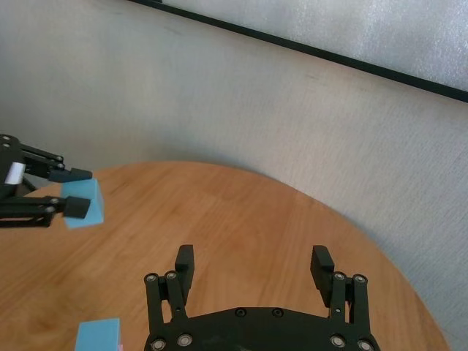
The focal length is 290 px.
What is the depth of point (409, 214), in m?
0.452
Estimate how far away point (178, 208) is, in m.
0.452
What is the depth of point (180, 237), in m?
0.404
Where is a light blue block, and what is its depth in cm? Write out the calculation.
Position in the image: (98, 336)
Edges: (77, 334), (120, 334)
Size in pixels = 120 - 77 = 43 px
Physical size ≈ 3.2 cm
Distance from the camera = focal length · physical size / size in pixels = 290 · 3.2 / 43 = 21.6 cm
